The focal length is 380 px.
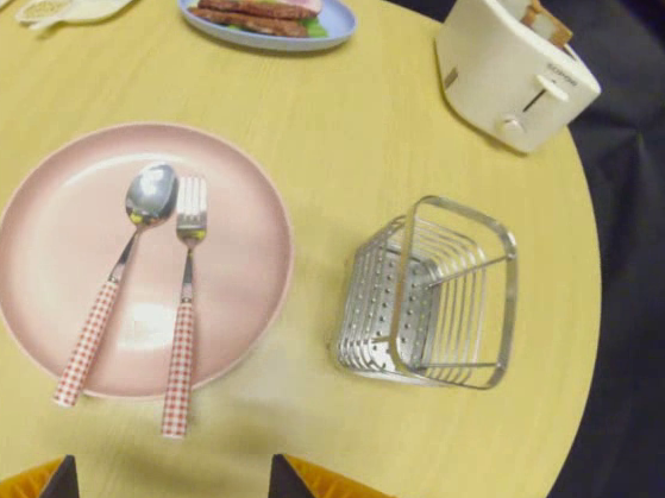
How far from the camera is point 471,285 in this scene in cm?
30.9

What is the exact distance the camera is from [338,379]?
9.53 inches

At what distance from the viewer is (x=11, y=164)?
0.722ft

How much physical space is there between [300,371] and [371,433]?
2.91 inches

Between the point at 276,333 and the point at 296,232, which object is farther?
the point at 296,232

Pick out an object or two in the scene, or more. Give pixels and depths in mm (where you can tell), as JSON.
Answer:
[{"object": "round pink plate", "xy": [61, 221], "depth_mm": 214}, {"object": "cream two-slot toaster", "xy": [513, 81]}, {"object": "empty silver wire cutlery holder", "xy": [432, 296]}, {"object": "metal spoon", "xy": [124, 263], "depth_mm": 211}]

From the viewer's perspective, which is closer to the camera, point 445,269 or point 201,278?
point 201,278

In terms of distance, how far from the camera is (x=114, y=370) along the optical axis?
186 millimetres

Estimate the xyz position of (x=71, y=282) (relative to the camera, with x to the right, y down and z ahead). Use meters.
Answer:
(-0.163, 0.021, 0.202)

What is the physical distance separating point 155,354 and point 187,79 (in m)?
0.280

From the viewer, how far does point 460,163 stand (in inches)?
14.40

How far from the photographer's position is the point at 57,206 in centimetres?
21.6

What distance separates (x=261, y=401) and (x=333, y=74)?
0.353 metres

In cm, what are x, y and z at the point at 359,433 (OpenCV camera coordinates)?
(2.8, 13.7, 23.3)

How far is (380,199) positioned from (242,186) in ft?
0.369

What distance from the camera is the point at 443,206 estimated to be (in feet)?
0.698

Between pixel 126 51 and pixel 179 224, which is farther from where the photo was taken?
pixel 126 51

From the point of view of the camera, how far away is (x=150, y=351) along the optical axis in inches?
7.94
